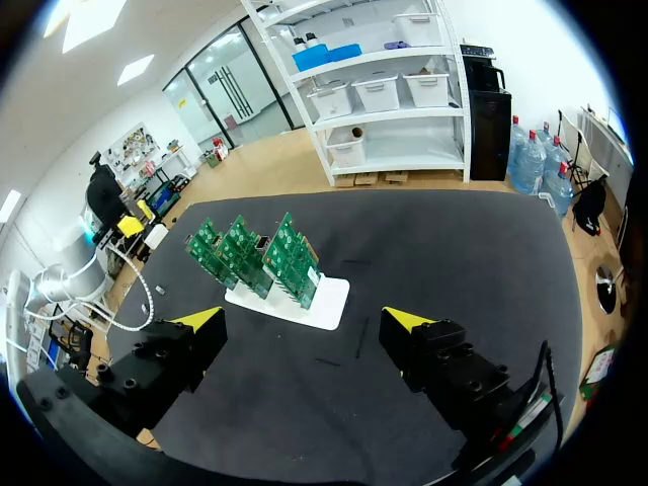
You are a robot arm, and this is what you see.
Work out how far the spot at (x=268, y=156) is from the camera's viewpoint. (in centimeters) 288 cm, roughly.
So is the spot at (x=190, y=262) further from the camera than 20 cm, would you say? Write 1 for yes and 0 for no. 1
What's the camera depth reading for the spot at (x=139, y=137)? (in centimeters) 286 cm, roughly.
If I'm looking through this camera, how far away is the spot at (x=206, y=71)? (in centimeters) Roughly 269 cm from the viewpoint.
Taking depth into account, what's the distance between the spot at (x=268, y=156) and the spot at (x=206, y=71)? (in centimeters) Around 231 cm.
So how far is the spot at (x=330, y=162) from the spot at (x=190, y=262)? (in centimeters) Looks like 148 cm.
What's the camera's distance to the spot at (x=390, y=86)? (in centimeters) Close to 99 cm.
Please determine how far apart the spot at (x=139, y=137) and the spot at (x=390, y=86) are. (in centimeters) Around 442 cm.
